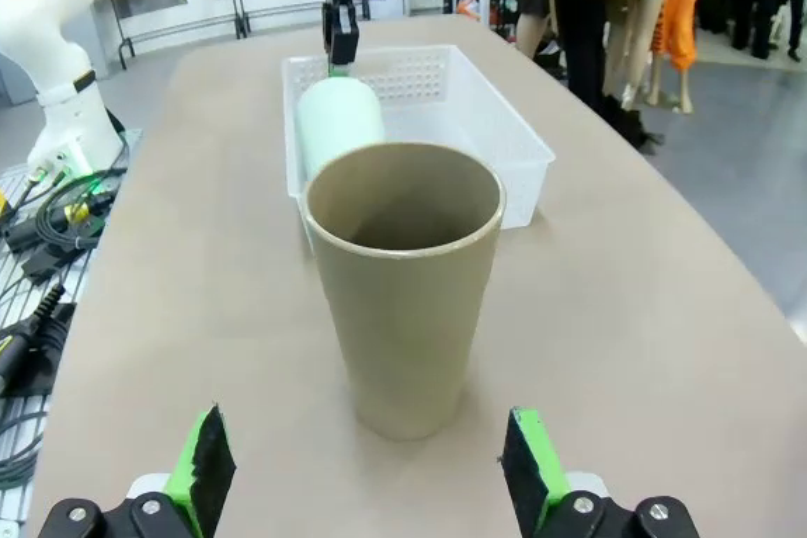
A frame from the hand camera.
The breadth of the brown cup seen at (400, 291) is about 7.4 centimeters.
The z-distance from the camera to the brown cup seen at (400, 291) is 19.7 centimeters.
